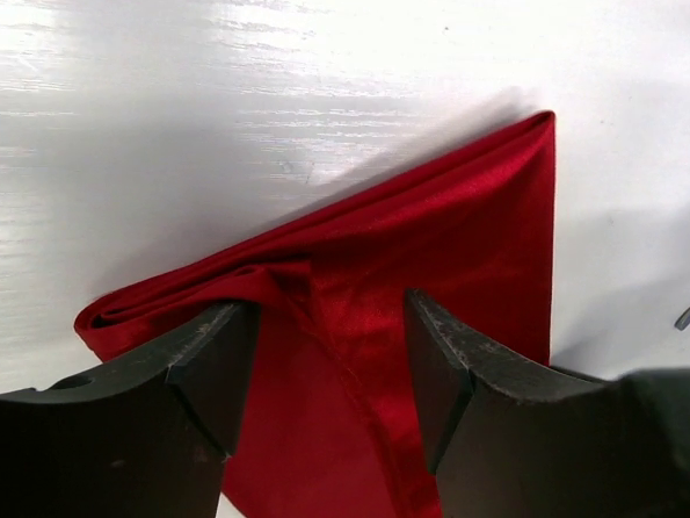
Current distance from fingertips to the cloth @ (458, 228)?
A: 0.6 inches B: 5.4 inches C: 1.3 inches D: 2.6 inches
D

